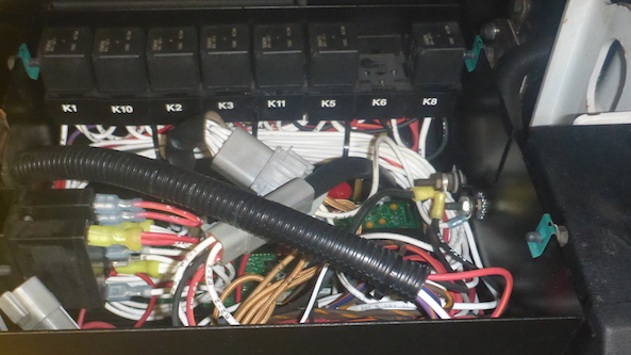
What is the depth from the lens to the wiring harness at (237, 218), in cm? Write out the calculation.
Edges: (21, 154), (513, 288)
Real size parallel to the image plane ~ 29.0 cm
Apparent size = sqrt((513 - 21)**2 + (288 - 154)**2) = 510 px
Focal length ~ 690 px
Depth = focal length * real size / apparent size = 690 * 29.0 / 510 = 39.2 cm
